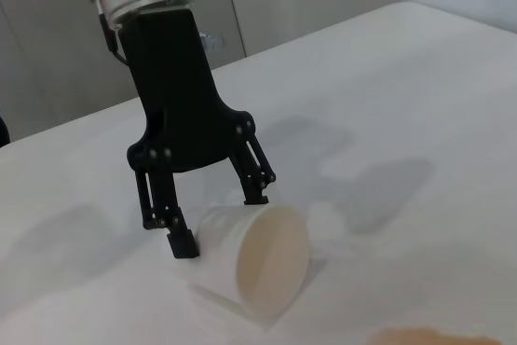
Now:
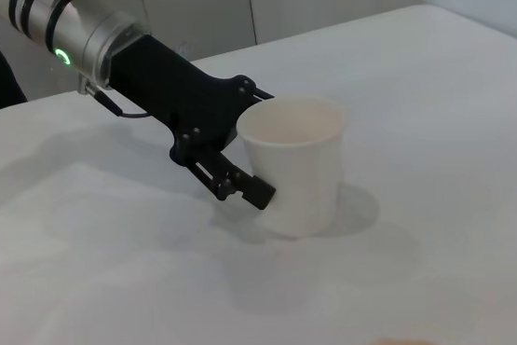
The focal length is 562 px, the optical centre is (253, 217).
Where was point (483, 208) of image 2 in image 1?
[471, 196]
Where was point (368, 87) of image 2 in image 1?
[353, 89]
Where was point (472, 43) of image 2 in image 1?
[451, 36]
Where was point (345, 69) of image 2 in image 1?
[330, 74]
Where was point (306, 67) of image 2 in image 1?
[293, 76]
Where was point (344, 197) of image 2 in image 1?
[338, 198]
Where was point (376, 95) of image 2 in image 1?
[362, 96]
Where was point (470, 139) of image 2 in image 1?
[454, 130]
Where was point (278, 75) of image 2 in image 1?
[266, 87]
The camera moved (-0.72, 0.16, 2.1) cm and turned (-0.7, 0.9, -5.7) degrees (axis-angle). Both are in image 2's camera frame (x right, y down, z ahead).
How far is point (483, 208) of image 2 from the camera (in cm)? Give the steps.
Match in image 1: (471, 196)
Lens distortion: small
Corrected for the turn = (471, 196) rotated by (0.7, -0.9, 5.7) degrees = (462, 210)
Shift in x = 462 - 483 = -21 px
Pixels from centre = 462 - 253 = 209 px
Depth = (focal length * move right - pixels from centre * move ahead) / shift = (562 * (-0.72) - 209 * 2.1) / (-21) = (-404.64 - 438.9) / (-21) = -843.54 / (-21) = 40.2 cm
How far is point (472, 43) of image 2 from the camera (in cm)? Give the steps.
Match in image 1: (451, 36)
Lens distortion: small
Corrected for the turn = (451, 36) rotated by (0.7, -0.9, 5.7) degrees = (459, 50)
Shift in x = 459 - 472 = -13 px
Pixels from centre = 459 - 253 = 206 px
Depth = (focal length * move right - pixels from centre * move ahead) / shift = (562 * (-0.72) - 206 * 2.1) / (-13) = (-404.64 - 432.6) / (-13) = -837.24 / (-13) = 64.4 cm
